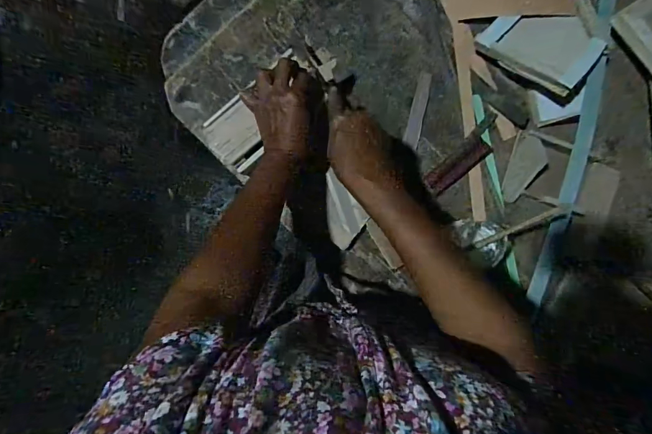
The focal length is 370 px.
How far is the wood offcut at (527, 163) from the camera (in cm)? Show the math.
Endpoints: (532, 133), (510, 203)
Real span ~ 10.4 cm
Span in the image = sqrt((532 - 510)**2 + (203 - 133)**2) = 73 px
Distance = focal length * real span / span in the image = 370 * 10.4 / 73 = 52.7 cm
